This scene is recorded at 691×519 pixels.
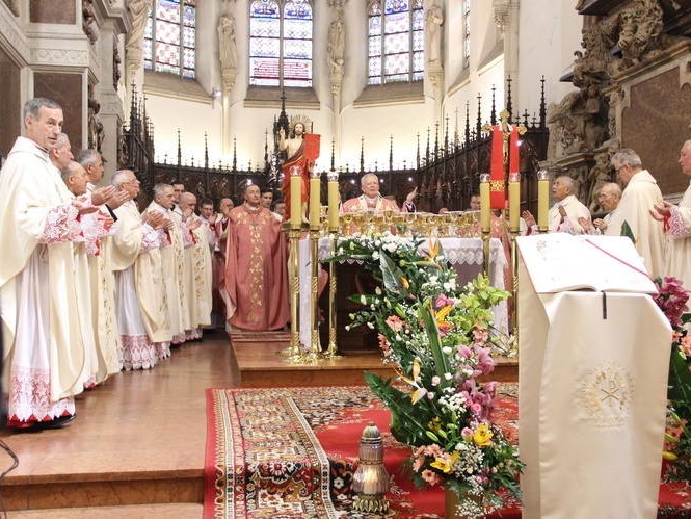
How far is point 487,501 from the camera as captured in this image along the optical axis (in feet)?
10.2

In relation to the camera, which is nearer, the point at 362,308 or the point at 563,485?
the point at 563,485

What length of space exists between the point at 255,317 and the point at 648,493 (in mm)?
6159

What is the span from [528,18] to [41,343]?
12.3 metres

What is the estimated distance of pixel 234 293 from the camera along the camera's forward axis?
8.73 m

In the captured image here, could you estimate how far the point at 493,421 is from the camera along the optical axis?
3204 millimetres

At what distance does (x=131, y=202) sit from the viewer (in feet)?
22.8

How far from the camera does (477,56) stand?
17072mm

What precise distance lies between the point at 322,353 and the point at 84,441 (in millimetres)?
2426

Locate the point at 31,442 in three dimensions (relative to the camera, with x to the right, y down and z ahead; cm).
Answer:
(-163, 95, 407)

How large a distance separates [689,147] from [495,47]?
417 inches

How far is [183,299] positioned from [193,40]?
13821 mm

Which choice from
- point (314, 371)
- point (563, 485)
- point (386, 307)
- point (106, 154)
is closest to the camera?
point (563, 485)

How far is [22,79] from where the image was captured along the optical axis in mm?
7889

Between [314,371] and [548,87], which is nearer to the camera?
[314,371]

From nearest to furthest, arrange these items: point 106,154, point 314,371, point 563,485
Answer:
1. point 563,485
2. point 314,371
3. point 106,154

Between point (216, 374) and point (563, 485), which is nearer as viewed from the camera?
point (563, 485)

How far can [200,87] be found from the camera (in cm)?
2056

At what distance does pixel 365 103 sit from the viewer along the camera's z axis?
21.0 m

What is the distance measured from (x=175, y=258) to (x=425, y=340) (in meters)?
5.13

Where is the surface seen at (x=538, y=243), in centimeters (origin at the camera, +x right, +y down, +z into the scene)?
(79, -6, 315)

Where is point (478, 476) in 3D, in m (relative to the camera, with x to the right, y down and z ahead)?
(0.51, 0.84, 2.99)

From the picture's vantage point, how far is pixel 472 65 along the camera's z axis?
17.5m
